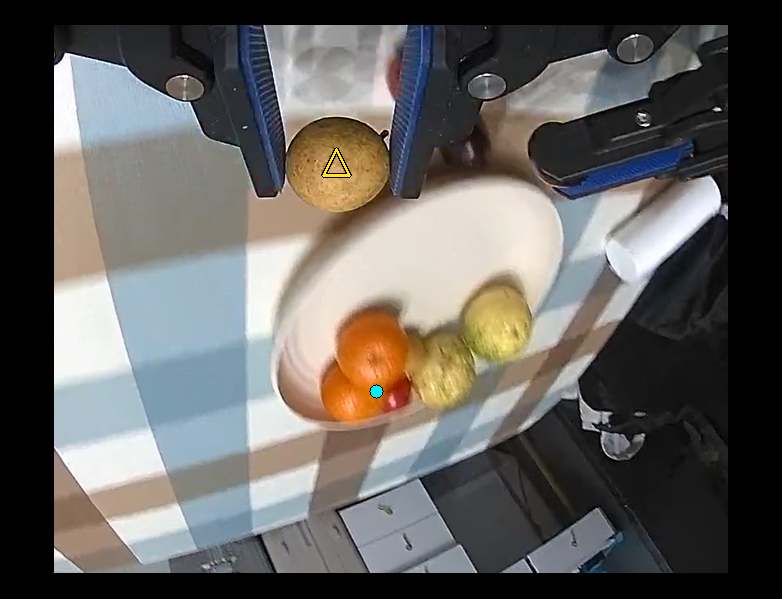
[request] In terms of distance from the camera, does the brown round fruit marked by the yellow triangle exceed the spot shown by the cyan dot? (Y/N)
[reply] N
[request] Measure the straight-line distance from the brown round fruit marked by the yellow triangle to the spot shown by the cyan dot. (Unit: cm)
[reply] about 21.9 cm
